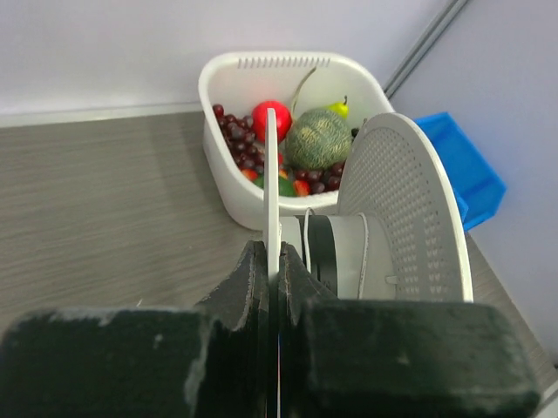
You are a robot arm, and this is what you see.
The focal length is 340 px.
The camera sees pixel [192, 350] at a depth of 3.3 centimeters.
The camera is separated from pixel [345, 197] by 24.7 centimeters.
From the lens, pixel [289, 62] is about 59.1 centimeters away.
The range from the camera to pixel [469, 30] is 70.4 centimeters.
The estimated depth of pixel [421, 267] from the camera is 14.3 centimeters.
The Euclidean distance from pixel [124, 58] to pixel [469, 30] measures 67.6 centimeters.
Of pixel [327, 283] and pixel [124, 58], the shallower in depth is pixel [327, 283].
